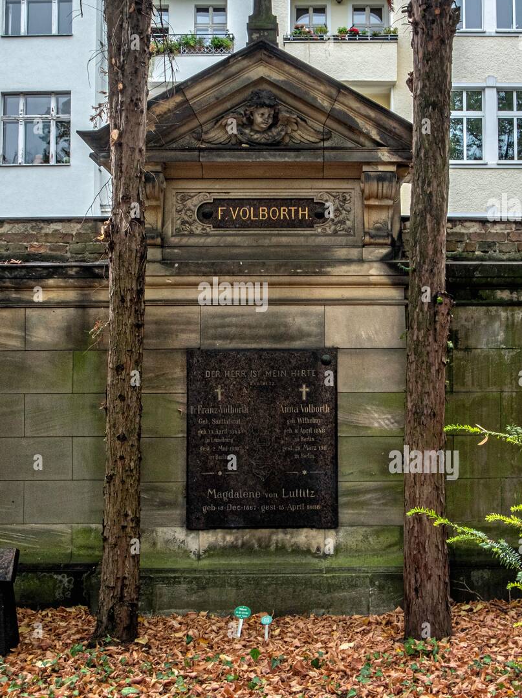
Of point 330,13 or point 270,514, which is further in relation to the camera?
point 330,13

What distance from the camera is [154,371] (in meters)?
7.93

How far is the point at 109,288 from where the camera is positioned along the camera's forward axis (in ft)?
22.6

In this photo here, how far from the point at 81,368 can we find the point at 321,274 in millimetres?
2565

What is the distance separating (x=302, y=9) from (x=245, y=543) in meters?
18.3

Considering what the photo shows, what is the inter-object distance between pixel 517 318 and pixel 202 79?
391cm

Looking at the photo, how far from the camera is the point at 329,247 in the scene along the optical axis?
316 inches

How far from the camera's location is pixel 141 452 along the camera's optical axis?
760 cm

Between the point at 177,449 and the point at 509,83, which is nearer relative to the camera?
the point at 177,449

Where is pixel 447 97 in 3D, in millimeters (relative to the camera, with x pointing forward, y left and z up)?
(6800, -1576, 2134)

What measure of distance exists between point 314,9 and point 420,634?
63.6 ft

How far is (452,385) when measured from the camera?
811 cm

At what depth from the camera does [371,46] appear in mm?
20112

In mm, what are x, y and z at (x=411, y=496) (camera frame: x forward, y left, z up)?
(6740, -1246, -1222)

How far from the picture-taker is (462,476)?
8.12 meters

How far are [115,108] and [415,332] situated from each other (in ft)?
10.2

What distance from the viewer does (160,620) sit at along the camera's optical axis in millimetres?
7488

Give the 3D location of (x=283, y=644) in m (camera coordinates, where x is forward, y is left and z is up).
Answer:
(6.97, -0.19, -2.53)

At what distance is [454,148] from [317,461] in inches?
583

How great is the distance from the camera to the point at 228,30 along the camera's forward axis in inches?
832

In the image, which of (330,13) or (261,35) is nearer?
(261,35)
